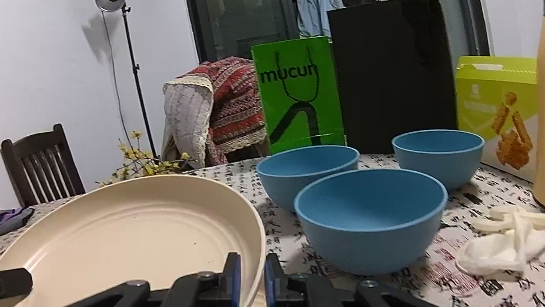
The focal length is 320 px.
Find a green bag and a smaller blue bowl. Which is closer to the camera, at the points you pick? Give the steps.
Green bag: pixel (296, 75), depth ≈ 67.8 cm
Smaller blue bowl: pixel (313, 159), depth ≈ 53.2 cm
Compare the depths: 53.2 < 67.8
Closer to the camera: smaller blue bowl
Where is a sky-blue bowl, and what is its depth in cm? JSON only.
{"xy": [368, 220], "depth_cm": 36.4}
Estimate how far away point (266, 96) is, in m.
0.70
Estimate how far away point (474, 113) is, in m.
0.49
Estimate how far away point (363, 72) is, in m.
0.64
